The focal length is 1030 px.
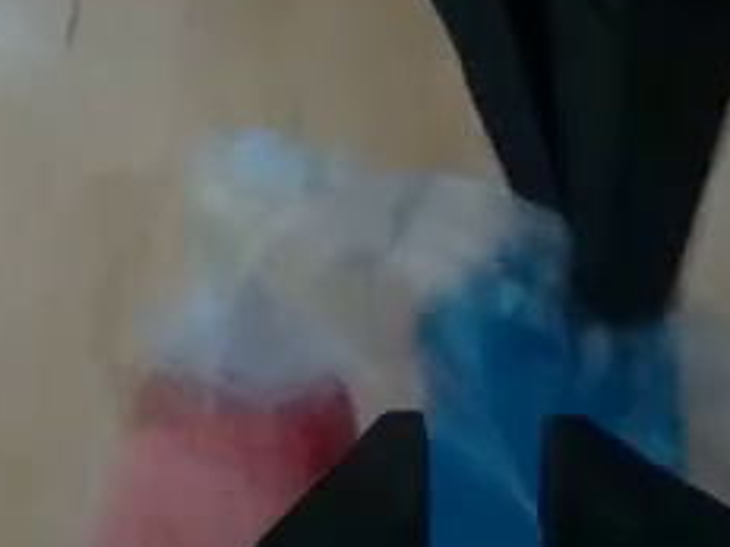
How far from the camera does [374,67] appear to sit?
0.301 metres

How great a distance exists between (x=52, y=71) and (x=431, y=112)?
5.63 inches

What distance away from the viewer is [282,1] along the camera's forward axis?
0.333 meters

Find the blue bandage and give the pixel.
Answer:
[481,450]

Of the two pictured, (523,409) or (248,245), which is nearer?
(523,409)

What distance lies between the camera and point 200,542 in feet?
0.751

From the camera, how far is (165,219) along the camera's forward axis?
0.962 feet

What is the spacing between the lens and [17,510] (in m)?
0.251

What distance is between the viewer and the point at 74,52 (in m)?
0.354

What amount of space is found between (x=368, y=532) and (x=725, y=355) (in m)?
0.161

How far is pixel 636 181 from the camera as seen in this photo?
0.129 meters

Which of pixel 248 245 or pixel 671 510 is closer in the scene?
pixel 671 510

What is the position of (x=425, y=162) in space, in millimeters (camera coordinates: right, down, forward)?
(16, -29, 273)

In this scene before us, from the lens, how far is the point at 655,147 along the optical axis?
0.129m

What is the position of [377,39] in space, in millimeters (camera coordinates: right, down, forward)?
(4, -70, 308)

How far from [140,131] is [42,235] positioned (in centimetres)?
4.4

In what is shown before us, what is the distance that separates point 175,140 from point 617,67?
0.204m

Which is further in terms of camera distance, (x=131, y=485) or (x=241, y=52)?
(x=241, y=52)
